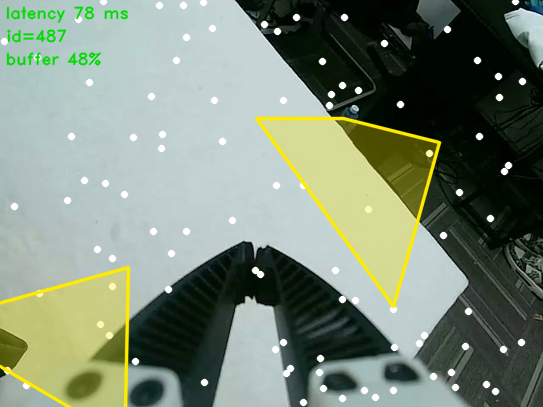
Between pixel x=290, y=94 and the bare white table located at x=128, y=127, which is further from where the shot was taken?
pixel x=290, y=94
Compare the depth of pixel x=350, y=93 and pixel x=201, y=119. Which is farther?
pixel x=350, y=93
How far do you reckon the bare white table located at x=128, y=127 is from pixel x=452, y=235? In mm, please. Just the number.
1700
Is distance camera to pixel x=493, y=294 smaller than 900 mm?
no
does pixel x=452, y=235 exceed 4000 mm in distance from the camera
no
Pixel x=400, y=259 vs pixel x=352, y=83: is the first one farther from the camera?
no
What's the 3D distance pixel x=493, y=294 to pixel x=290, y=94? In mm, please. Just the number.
1598
